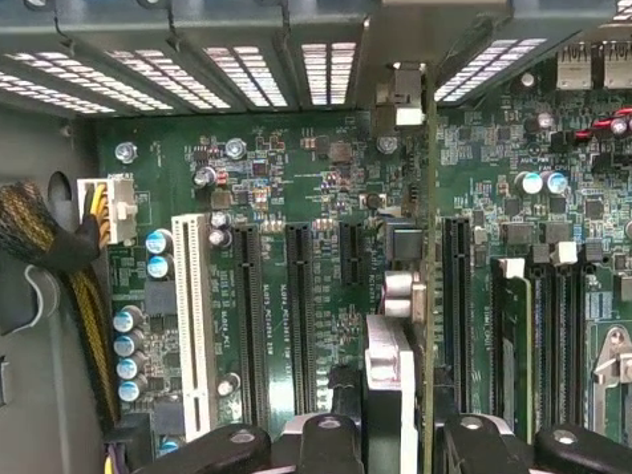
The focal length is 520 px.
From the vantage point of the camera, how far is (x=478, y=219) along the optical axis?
20.3cm

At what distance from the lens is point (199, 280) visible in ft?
0.642

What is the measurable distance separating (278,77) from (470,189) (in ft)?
0.320

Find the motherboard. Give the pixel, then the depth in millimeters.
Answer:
[294, 165], 204 millimeters

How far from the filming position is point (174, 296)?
203 mm

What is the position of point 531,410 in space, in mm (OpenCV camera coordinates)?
(86, 69, 202)

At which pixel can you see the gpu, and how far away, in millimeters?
(392,384), 121 millimeters

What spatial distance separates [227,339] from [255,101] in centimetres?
9.2

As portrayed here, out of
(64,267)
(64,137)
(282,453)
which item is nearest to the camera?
(282,453)

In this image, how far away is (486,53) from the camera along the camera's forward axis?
118mm

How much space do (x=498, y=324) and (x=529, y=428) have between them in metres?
0.043

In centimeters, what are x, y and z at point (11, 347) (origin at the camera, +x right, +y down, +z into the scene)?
(-9.0, 3.2, 16.1)

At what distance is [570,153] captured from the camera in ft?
0.655

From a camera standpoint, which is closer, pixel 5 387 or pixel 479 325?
pixel 5 387

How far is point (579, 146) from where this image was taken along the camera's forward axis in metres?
0.199

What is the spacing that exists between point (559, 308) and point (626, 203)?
0.166ft

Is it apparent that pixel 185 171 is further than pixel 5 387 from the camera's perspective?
Yes

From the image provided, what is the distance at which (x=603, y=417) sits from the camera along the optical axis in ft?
0.681

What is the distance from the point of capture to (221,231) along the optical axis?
0.645ft
